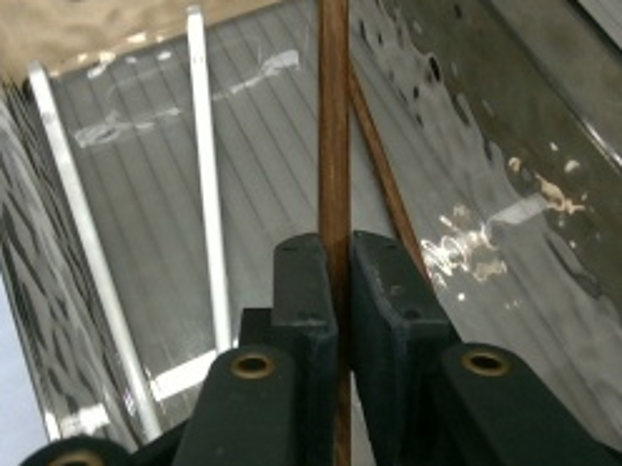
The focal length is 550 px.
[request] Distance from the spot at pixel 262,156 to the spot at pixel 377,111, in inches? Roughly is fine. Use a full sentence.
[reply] In the real scene, the spot at pixel 377,111 and the spot at pixel 262,156 are separated by 2 in, point to point.
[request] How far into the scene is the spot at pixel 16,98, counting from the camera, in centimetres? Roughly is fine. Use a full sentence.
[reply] The spot at pixel 16,98 appears at a camera distance of 22 cm.
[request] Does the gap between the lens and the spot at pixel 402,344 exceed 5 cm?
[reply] Yep
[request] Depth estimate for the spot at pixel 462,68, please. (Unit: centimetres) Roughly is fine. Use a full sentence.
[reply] Measured from the camera, the spot at pixel 462,68 is 19 cm away.
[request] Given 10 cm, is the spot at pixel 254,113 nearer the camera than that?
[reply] Nope
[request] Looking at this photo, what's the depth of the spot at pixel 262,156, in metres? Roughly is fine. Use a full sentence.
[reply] In camera coordinates, the spot at pixel 262,156 has a depth of 0.23 m.
